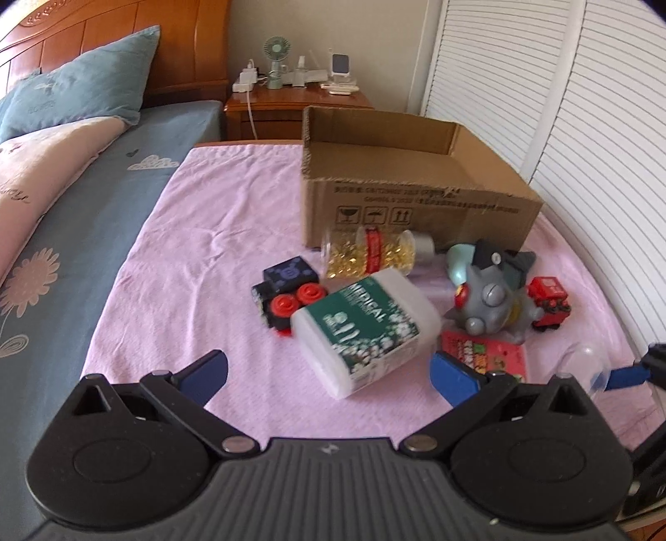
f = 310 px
How long is the medical bottle please, in cm? Roughly is fine.

9

How far should the jaws open to grab the medical bottle, in cm? Roughly is fine.

6

So how far away from us is the black block toy in this picture, in cm? Roughly is fine.

22

Given the medical bottle and the jar, return the one farther from the camera.

jar

